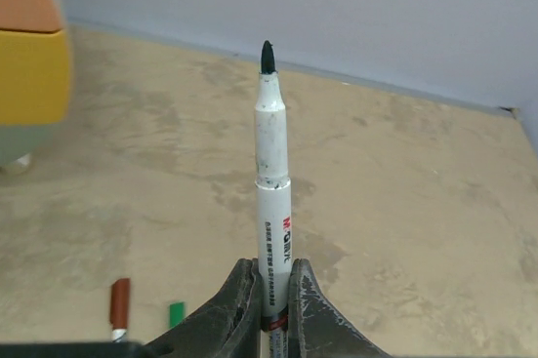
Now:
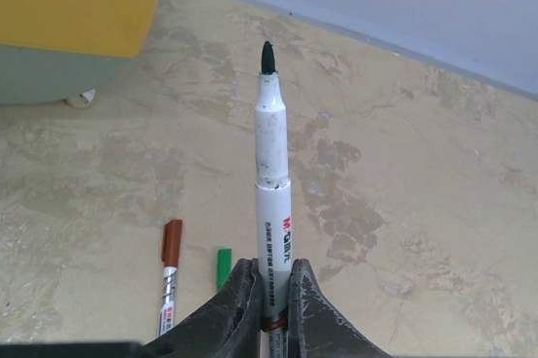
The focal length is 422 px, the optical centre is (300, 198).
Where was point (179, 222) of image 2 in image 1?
[126, 281]
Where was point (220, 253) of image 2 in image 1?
[172, 307]
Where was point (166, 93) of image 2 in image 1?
[108, 149]
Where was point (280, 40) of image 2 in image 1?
[225, 83]
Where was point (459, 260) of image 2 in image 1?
[426, 284]
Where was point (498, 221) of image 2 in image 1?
[463, 239]
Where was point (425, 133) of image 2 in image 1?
[381, 158]
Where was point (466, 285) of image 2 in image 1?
[435, 308]
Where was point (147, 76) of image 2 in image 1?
[88, 134]
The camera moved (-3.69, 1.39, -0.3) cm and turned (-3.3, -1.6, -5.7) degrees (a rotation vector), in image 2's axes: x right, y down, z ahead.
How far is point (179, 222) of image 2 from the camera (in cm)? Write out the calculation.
Match in image 1: (126, 281)
Lens distortion: small
Corrected for the turn = (126, 281) rotated by (3.3, 1.6, 5.7) degrees = (135, 239)
Shift in x = 135 - 179 = -44 px
Pixels from centre = 135 - 300 = -165 px
Depth = (focal length * move right - pixels from centre * move ahead) / shift = (422 * (-3.69) - (-165) * (-0.3)) / (-44) = (-1557.18 - 49.5) / (-44) = -1606.68 / (-44) = 36.5 cm
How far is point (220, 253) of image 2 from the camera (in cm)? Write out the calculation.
Match in image 1: (172, 307)
Lens distortion: small
Corrected for the turn = (172, 307) rotated by (3.3, 1.6, 5.7) degrees = (177, 268)
Shift in x = 177 - 220 = -43 px
Pixels from centre = 177 - 300 = -123 px
Depth = (focal length * move right - pixels from centre * move ahead) / shift = (422 * (-3.69) - (-123) * (-0.3)) / (-43) = (-1557.18 - 36.9) / (-43) = -1594.08 / (-43) = 37.1 cm
